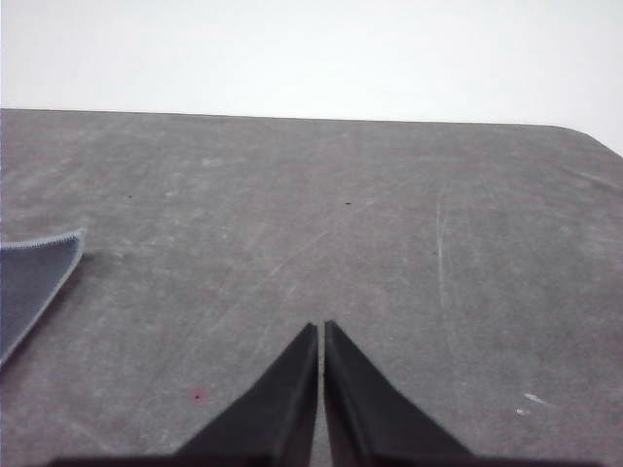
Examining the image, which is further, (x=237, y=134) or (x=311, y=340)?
(x=237, y=134)

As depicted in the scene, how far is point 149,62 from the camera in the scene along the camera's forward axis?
669 millimetres

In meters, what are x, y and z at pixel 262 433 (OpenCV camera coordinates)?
(-0.009, 0.033, 0.072)

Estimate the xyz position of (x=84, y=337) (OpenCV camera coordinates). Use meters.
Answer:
(-0.153, 0.068, 0.288)

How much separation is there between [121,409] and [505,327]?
0.812 feet

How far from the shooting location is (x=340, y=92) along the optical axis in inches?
27.04

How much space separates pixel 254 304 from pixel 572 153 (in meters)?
0.510

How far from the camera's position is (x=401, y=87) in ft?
2.236

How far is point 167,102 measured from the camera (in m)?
0.698

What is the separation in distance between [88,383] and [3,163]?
389 mm

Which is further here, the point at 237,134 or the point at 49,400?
the point at 237,134

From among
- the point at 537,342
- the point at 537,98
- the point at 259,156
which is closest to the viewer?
the point at 537,342

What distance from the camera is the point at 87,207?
435mm

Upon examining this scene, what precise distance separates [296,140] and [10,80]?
46.6 cm

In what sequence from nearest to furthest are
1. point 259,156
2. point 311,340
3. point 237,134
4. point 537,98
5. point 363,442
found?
point 363,442 < point 311,340 < point 259,156 < point 237,134 < point 537,98

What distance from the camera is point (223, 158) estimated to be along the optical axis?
1.818ft

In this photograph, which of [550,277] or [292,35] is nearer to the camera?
[550,277]

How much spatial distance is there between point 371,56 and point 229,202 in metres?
0.357

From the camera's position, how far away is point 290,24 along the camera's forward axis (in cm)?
64.2

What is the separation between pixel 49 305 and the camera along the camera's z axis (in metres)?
0.314

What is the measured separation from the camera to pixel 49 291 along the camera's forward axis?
319mm

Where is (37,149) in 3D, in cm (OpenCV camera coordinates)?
(-35.6, -10.5, 55.8)

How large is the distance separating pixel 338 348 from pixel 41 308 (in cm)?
27.0
